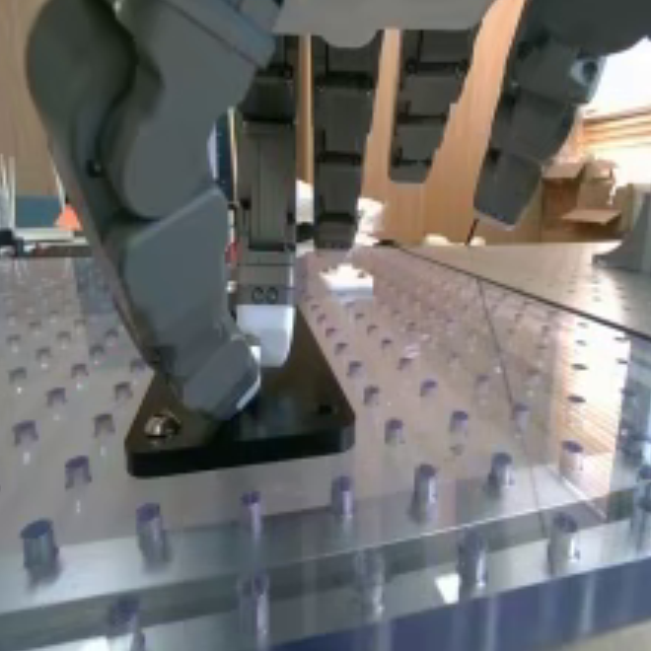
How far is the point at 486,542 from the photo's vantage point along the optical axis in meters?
0.094

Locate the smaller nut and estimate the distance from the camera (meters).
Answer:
[161, 427], 0.122 meters

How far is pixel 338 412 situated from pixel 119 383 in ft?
0.322

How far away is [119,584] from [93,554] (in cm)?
1.2

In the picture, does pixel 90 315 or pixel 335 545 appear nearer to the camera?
pixel 335 545

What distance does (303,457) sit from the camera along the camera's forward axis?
0.404 feet

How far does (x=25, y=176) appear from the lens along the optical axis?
2.448 metres

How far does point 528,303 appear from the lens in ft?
0.952

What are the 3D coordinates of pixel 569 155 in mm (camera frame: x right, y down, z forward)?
(1855, -975, 3033)

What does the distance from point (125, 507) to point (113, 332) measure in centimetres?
14.9

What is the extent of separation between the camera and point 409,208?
2857mm

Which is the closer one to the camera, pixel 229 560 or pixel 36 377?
pixel 229 560

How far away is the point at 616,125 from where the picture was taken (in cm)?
284.7

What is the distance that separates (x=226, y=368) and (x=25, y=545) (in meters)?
0.053

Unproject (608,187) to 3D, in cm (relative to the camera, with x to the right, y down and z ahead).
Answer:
(197.8, -72.7, 279.0)

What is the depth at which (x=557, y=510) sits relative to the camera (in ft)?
0.338

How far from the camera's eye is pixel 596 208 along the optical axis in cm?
280.8

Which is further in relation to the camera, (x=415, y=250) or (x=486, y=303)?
(x=415, y=250)
